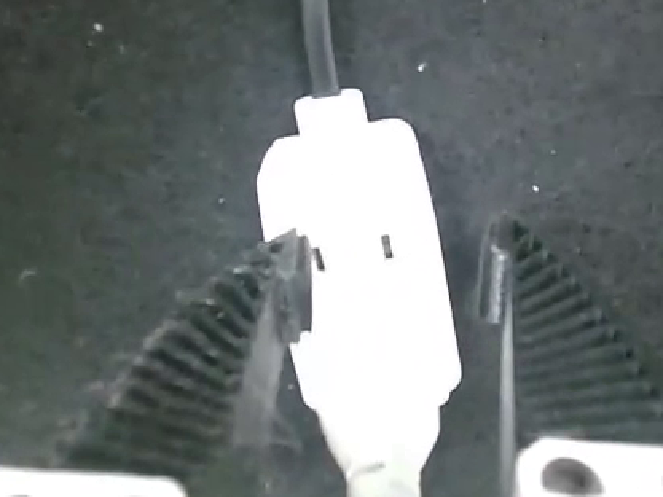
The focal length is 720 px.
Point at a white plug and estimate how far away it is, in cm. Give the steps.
Position in the image: (376, 362)
Opposite edges: (311, 330), (448, 300)
Size in pixels = √((448 - 311)² + (330 - 300)²) = 140 px
Actual size ≈ 2.4 cm
Depth = focal length × actual size / size in pixels = 720 × 2.4 / 140 = 12.3 cm
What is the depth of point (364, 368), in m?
0.119
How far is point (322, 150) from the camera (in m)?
0.130
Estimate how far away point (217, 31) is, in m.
0.126
